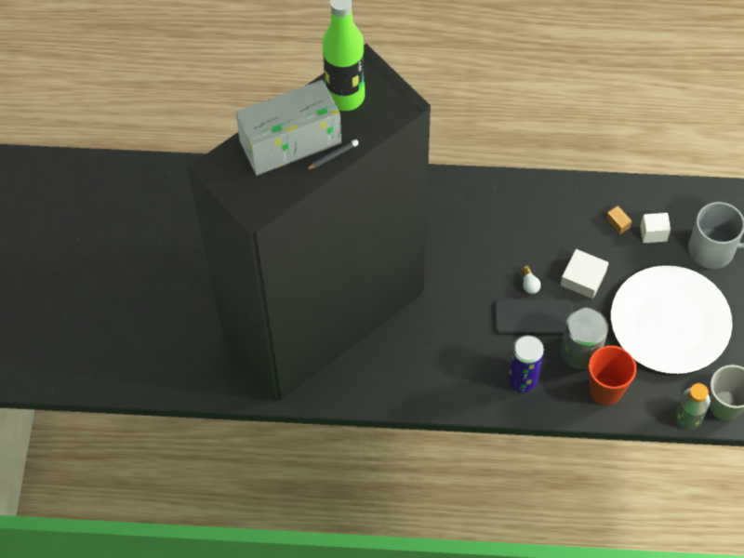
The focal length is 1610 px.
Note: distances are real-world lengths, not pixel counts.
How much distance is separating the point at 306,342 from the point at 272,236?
16.65 inches

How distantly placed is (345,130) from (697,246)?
0.86 m

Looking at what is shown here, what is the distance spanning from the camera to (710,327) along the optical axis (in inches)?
116.19

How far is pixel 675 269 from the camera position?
2.99 meters

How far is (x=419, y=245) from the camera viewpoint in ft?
9.26

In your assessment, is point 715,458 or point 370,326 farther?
point 715,458

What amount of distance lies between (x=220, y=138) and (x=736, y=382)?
1.78 metres

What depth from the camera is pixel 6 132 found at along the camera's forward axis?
4.21m

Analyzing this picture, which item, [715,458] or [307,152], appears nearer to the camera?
[307,152]

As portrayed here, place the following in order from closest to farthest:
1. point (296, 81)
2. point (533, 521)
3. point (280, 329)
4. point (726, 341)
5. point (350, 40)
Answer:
point (350, 40), point (280, 329), point (726, 341), point (533, 521), point (296, 81)

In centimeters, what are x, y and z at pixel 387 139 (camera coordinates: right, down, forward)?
(2.3, -21.1, 243.8)

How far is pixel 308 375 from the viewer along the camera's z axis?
114.33 inches

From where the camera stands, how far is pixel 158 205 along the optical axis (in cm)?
309.5

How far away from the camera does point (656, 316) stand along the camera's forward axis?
9.735 feet

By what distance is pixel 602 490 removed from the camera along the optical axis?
373.0cm

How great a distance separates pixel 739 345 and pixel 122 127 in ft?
6.27

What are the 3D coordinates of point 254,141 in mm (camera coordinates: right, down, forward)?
(-171, -200, 2339)
